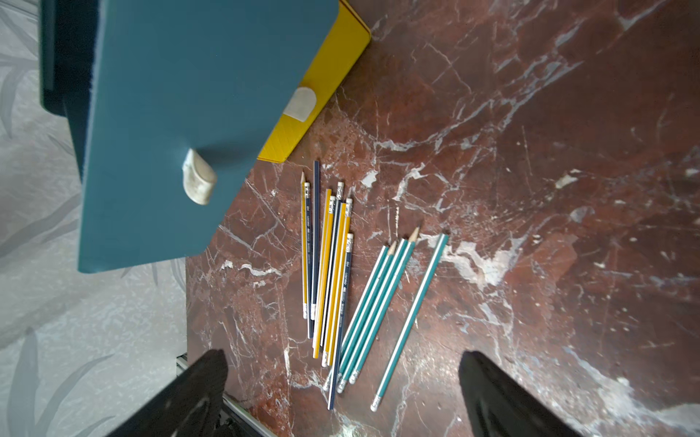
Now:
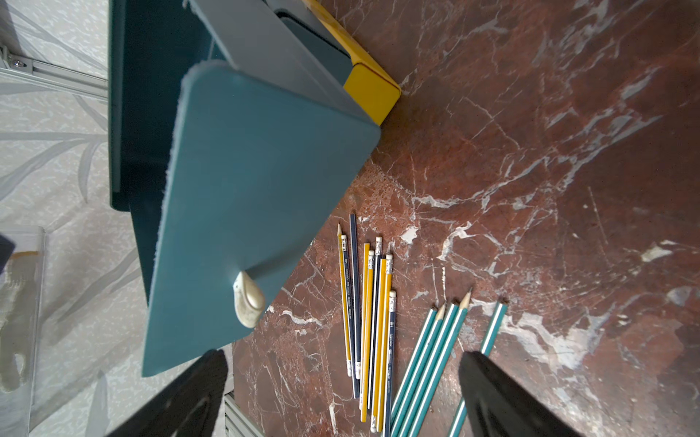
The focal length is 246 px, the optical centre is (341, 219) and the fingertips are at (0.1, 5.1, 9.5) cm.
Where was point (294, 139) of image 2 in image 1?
out of view
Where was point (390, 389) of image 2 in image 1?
[341, 324]
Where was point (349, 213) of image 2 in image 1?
[313, 161]
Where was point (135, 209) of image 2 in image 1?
[72, 114]
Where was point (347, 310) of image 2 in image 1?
[306, 256]
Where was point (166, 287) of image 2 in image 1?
[104, 155]
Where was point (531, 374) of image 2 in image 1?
[463, 294]
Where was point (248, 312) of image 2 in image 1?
[197, 184]
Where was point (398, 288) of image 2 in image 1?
[355, 231]
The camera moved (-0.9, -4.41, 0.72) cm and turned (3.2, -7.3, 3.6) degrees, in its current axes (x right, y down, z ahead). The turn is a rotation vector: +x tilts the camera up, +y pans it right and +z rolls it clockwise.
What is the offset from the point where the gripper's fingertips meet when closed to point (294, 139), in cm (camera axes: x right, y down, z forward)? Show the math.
In image 1: out of view, so can't triangulate
Estimated depth ≈ 7.7 cm
Right of the camera ≈ -1.5 cm
Down from the camera ≈ -2.3 cm
From the fingertips = (right, down, depth) - fingertips = (-1.5, -2.3, 7.7) - (0.1, 5.1, 9.5) = (-1.6, -7.4, -1.8) cm
Would closing now pinch that exact spot? no
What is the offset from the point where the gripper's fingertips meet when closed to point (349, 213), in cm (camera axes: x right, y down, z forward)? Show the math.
In image 1: (313, 161)
Lens distortion: small, but non-square pixels can throw off triangulation
Estimated depth ≈ 32.0 cm
Right of the camera = (x - centre x) * depth / focal length = (349 - 341) * 32.0 / 246 = 1.0 cm
Down from the camera = (y - centre y) * depth / focal length = (213 - 219) * 32.0 / 246 = -0.8 cm
From the fingertips = (right, down, depth) - fingertips = (1.0, -0.8, 32.0) - (0.1, 5.1, 9.5) = (0.9, -5.9, 22.5) cm
Would closing now pinch that exact spot? no
